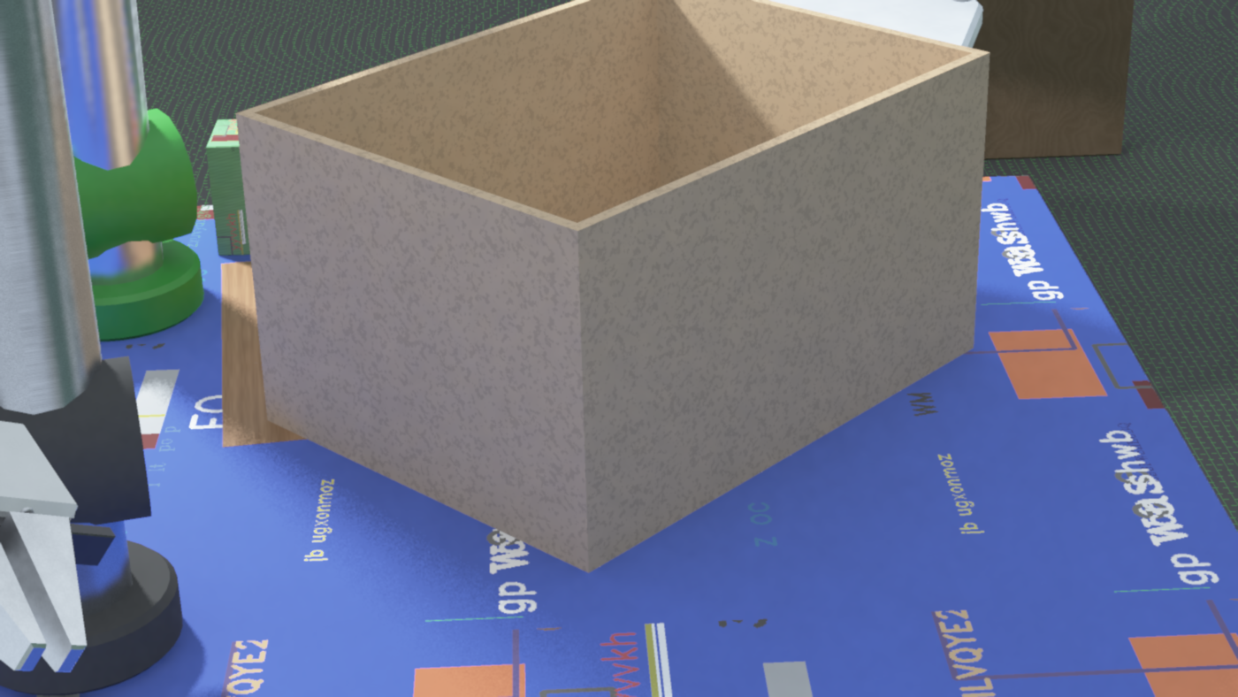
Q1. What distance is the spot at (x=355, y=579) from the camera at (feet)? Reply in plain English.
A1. From the viewpoint of this photo, the spot at (x=355, y=579) is 4.3 ft away.

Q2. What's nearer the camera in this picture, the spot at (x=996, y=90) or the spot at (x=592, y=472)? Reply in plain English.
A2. Of the spot at (x=996, y=90) and the spot at (x=592, y=472), the lower depth value goes to the spot at (x=592, y=472).

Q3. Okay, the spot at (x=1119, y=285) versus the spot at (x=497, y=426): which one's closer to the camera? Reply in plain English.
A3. Weighing the spot at (x=1119, y=285) against the spot at (x=497, y=426) for camera distance, the nearer is the spot at (x=497, y=426).

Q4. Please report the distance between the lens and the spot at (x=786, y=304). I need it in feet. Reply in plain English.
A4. The range from the camera to the spot at (x=786, y=304) is 4.5 ft.

